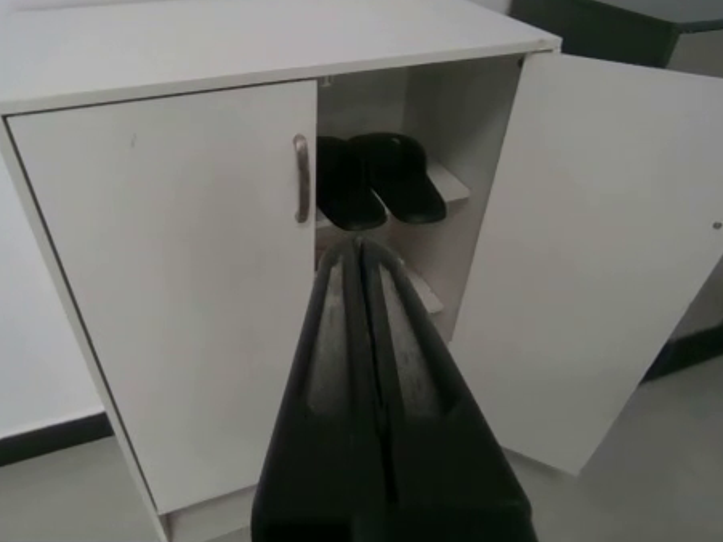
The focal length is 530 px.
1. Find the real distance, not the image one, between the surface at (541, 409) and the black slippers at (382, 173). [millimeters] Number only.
457
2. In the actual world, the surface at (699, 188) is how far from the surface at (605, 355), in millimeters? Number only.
269
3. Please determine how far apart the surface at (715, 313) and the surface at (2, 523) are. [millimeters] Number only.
1518
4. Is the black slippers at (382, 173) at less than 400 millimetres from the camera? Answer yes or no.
No
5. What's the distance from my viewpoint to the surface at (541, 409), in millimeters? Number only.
868
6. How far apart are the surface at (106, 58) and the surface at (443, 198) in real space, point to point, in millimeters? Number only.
452
